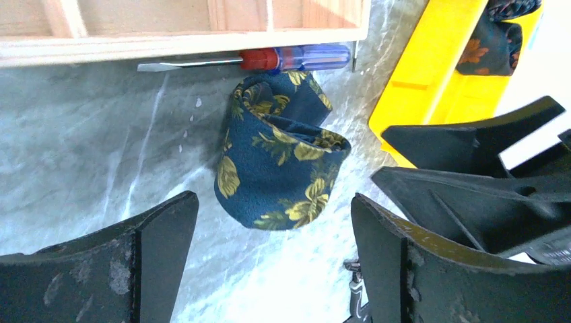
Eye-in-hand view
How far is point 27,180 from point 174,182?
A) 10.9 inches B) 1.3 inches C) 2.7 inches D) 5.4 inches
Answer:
C
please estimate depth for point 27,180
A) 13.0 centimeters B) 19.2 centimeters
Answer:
A
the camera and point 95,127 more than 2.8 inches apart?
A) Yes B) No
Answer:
A
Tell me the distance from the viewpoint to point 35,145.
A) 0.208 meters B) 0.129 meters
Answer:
B
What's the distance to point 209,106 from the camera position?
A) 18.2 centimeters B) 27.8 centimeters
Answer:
A
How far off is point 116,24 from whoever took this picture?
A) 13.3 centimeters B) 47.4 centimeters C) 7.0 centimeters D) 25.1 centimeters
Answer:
A
